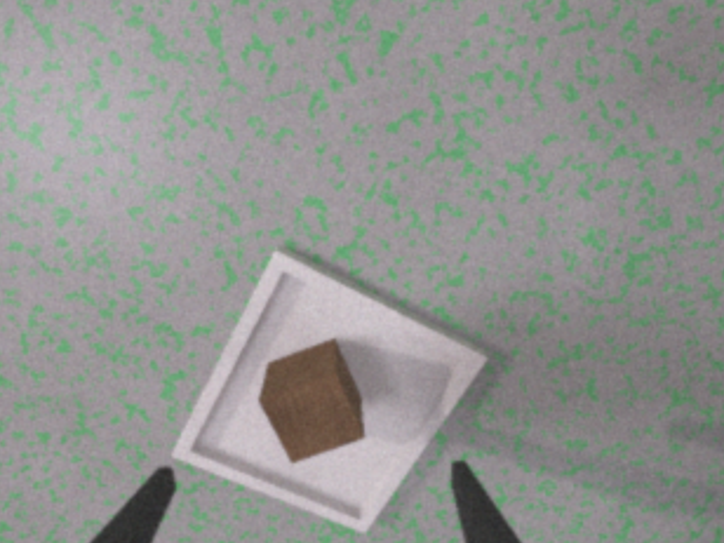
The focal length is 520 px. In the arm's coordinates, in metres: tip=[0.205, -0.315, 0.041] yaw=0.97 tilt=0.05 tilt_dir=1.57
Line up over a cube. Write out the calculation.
Cube: at (311, 400)
Going straight down, the gripper lands at: (316, 411)
Error right in the image ≈ -0.002 m
Error up in the image ≈ 0.005 m
Image right, in the arm's axes = (cos(yaw), sin(yaw)) = (cos(0.97), sin(0.97)) = (0.565, 0.825)
Image up, in the arm's axes = (-sin(yaw), cos(yaw)) = (-0.825, 0.565)
Move = error right × image right + error up × image up = -0.002 × (0.565, 0.825) + 0.005 × (-0.825, 0.565) = (-0.005, 0.001) m
Goal = tip + move = (0.205, -0.315) + (-0.005, 0.001) = (0.200, -0.314) m
Length of the move = √((-0.005)² + 0.001²) = 0.005 m
Already lined up (within 0.02 m)? 0.005 < 0.02, so yes
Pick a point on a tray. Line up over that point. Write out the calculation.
Tray: at (381, 365)
Going straight down, the gripper lands at: (316, 411)
Error right in the image ≈ 0.029 m
Error up in the image ≈ 0.002 m
Image right, in the arm's axes = (cos(yaw), sin(yaw)) = (cos(0.97), sin(0.97)) = (0.565, 0.825)
Image up, in the arm's axes = (-sin(yaw), cos(yaw)) = (-0.825, 0.565)
Move = error right × image right + error up × image up = 0.029 × (0.565, 0.825) + 0.002 × (-0.825, 0.565) = (0.015, 0.025) m
Goal = tip + move = (0.205, -0.315) + (0.015, 0.025) = (0.220, -0.290) m
Length of the move = √(0.015² + 0.025²) = 0.029 m
Already lined up (within 0.02 m)? 0.029 ≥ 0.02, so no
